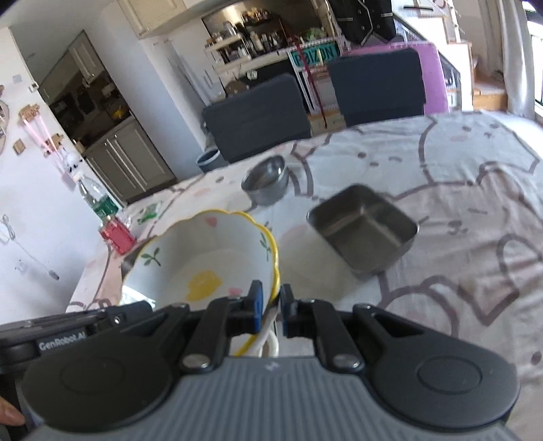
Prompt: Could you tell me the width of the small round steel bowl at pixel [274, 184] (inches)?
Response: About 3.4 in.

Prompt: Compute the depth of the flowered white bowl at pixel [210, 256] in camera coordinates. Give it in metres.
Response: About 0.206 m.

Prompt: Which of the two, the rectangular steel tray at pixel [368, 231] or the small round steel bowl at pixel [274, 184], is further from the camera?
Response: The small round steel bowl.

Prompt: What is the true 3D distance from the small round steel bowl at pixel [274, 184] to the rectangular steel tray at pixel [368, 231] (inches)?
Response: About 7.2 in.

